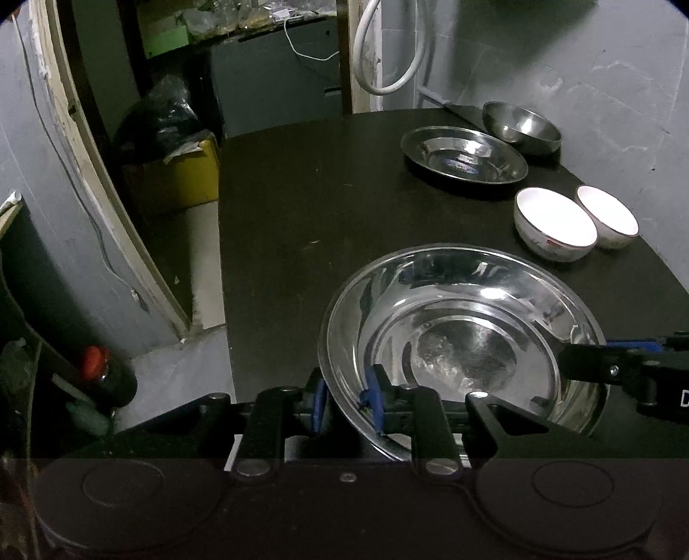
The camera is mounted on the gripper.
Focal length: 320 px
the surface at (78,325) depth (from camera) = 828 mm
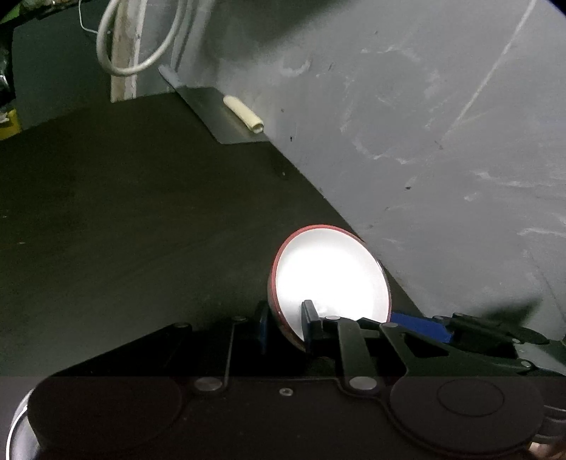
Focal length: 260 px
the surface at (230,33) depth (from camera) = 330 mm
